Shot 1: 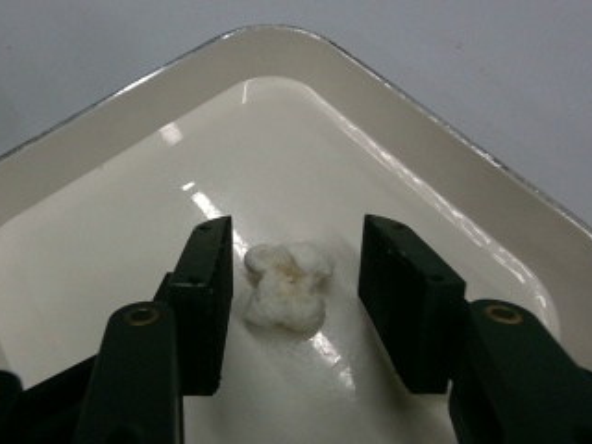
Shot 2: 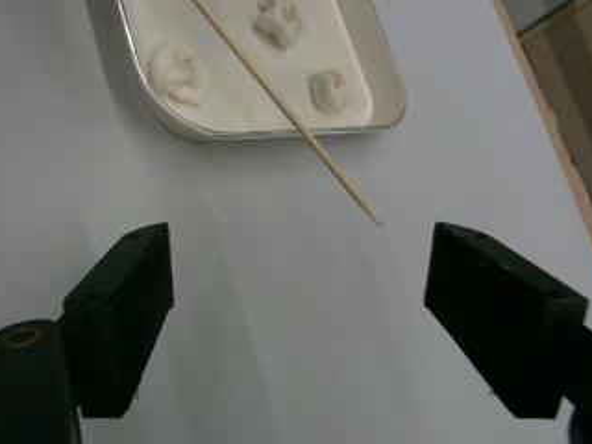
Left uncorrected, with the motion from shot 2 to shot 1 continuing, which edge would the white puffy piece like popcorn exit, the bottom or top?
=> Bottom.
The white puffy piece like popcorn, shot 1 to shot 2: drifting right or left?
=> Left.
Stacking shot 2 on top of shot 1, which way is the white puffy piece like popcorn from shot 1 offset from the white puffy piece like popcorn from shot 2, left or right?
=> Right.
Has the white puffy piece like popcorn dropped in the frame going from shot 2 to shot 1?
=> Yes.
